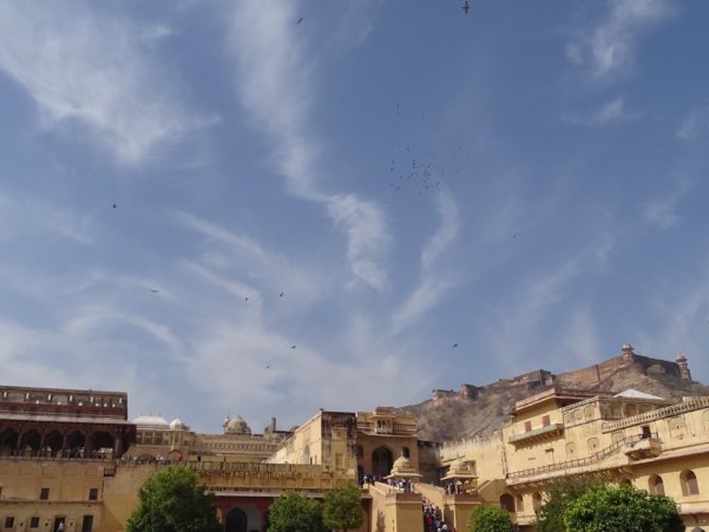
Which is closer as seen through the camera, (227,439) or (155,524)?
(155,524)

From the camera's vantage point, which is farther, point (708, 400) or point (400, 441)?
point (400, 441)

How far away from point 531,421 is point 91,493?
27115 mm

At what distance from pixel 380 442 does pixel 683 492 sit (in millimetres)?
26883

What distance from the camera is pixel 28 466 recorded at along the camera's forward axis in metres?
40.3

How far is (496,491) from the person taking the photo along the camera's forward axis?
4123cm

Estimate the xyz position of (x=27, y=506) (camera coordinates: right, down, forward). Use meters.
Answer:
(-18.47, 13.60, 39.12)

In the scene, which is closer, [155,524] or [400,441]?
[155,524]

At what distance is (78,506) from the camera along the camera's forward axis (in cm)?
3983

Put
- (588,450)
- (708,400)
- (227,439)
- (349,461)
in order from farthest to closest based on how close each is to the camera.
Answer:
(227,439)
(349,461)
(588,450)
(708,400)

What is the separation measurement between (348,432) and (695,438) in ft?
80.5

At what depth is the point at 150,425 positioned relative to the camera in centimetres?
7122

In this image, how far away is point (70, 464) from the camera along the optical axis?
40894 millimetres

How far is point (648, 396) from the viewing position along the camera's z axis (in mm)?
42476

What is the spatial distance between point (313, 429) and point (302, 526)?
52.9 ft

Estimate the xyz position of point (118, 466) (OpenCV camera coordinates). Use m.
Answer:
(-14.00, 11.90, 41.23)

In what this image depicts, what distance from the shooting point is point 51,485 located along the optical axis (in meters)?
40.2

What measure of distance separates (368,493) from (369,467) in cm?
1110

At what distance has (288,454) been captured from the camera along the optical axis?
195 feet

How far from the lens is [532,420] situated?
44633 millimetres

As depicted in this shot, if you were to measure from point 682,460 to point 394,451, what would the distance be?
88.5 feet

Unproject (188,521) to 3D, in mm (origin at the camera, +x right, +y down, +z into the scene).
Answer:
(-7969, 12259, 33371)

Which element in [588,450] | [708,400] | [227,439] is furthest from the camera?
[227,439]
